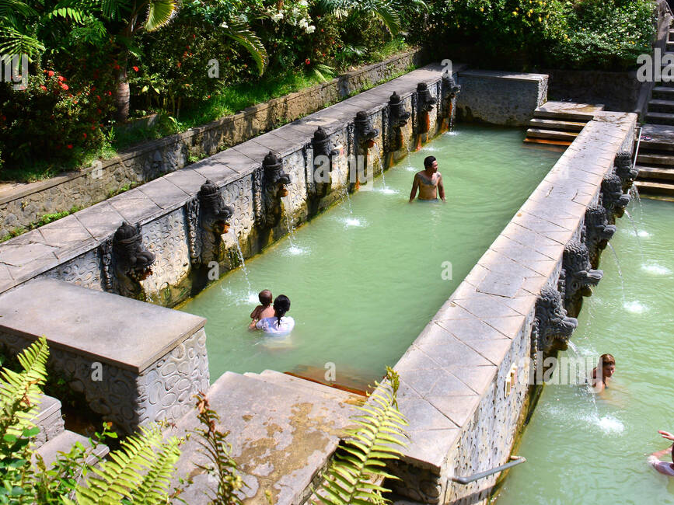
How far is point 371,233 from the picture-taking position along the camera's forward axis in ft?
36.1

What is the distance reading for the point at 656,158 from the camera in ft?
47.2

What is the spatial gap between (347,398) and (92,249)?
3.50m

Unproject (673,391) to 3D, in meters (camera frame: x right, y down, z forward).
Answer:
(3.57, 1.46, 7.85)

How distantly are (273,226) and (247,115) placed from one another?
2.23 metres

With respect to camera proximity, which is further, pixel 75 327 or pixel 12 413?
pixel 75 327

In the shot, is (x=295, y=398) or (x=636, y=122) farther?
(x=636, y=122)

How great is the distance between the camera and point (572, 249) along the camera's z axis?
27.8 feet

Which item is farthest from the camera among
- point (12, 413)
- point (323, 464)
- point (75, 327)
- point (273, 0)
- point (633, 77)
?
point (633, 77)

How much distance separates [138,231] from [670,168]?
35.7 ft

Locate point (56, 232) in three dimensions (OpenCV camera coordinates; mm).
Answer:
(-3136, -224, 8102)

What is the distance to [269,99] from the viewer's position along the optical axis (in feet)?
41.3

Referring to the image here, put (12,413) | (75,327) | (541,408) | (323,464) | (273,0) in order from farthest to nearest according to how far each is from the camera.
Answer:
(273,0), (541,408), (75,327), (323,464), (12,413)

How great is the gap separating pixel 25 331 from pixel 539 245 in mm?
5602

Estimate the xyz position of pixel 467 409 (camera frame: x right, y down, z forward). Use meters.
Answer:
(0.99, 1.19, 5.60)

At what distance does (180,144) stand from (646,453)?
7.20 metres

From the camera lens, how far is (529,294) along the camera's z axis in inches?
290

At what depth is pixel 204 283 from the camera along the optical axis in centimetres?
972

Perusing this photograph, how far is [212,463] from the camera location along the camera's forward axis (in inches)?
203

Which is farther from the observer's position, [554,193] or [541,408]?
[554,193]

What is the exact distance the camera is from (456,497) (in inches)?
215

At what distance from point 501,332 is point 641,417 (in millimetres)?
1994

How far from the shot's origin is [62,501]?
9.93 ft
